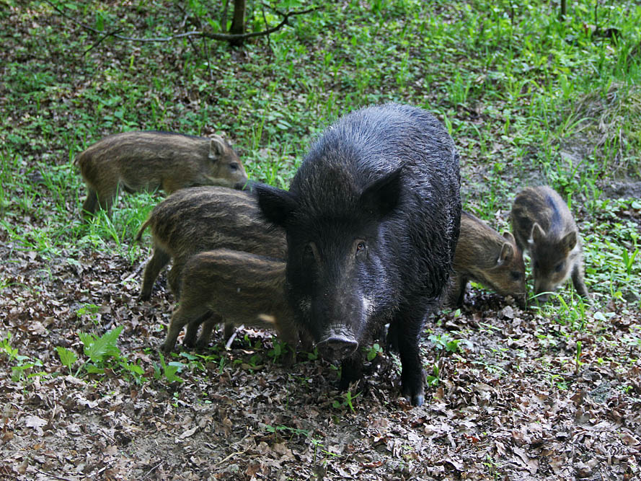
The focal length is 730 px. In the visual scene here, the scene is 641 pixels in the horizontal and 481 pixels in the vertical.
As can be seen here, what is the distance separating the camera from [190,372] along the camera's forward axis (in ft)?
13.5

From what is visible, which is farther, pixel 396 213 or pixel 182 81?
pixel 182 81

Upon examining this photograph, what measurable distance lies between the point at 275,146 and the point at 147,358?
372 centimetres

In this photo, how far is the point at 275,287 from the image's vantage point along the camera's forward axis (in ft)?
13.5

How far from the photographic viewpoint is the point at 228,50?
9.44 metres

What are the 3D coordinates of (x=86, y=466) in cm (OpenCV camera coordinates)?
(-100, 97, 313)

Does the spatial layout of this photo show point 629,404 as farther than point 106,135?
No

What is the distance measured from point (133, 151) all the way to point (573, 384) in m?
4.29

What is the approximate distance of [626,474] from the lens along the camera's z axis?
3256mm

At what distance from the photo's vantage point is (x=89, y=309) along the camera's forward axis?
15.7 ft

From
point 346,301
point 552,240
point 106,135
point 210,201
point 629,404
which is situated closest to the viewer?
point 346,301

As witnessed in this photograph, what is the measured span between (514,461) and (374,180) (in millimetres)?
1500

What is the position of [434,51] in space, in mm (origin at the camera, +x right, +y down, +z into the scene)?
(1450, -2404, 9286)

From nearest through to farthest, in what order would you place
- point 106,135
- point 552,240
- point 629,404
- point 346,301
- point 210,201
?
1. point 346,301
2. point 629,404
3. point 210,201
4. point 552,240
5. point 106,135

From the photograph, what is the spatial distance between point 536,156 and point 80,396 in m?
5.07

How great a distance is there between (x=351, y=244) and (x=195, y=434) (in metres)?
1.18

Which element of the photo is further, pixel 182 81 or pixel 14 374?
pixel 182 81

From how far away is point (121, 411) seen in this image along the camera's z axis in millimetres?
3605

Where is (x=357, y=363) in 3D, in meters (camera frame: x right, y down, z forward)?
(0.20, 0.66, 3.94)

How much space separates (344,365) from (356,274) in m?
0.78

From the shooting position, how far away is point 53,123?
8.08 metres

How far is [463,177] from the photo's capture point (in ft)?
23.0

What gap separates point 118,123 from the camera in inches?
318
